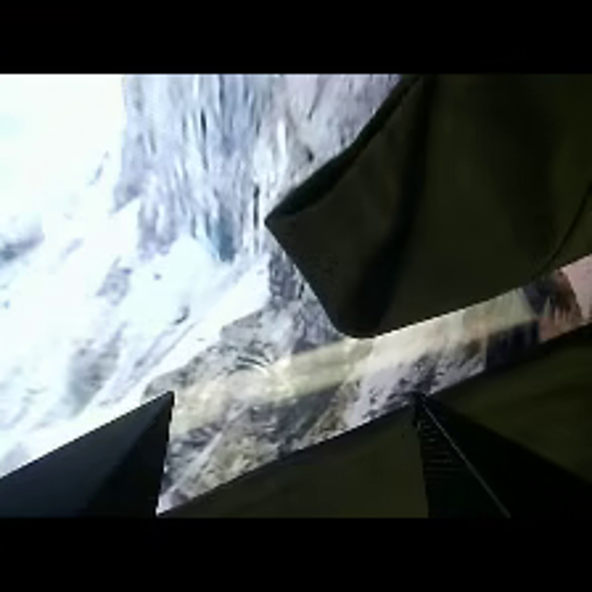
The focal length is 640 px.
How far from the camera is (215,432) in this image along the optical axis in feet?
0.855

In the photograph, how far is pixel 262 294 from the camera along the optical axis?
257 millimetres

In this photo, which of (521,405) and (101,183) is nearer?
(101,183)

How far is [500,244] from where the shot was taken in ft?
0.957

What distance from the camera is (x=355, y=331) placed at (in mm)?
275

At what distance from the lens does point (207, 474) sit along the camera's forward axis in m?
0.264

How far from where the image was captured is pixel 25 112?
211mm

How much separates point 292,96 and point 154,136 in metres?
0.057

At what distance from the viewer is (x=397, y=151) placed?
0.262m

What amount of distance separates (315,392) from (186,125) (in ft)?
0.405

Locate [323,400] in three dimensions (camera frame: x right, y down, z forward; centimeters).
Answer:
(2.1, 4.1, 27.9)

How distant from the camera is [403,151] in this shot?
263mm

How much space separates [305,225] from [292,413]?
81mm

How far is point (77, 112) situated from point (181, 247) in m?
0.059

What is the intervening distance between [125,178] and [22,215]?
0.037 m

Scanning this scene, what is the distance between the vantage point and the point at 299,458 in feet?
0.918

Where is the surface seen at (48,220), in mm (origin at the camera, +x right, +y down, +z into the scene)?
(-79, -30, 220)

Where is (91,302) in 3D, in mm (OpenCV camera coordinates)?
(-67, -2, 231)

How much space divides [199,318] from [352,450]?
9.9 cm

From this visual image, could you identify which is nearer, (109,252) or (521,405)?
(109,252)
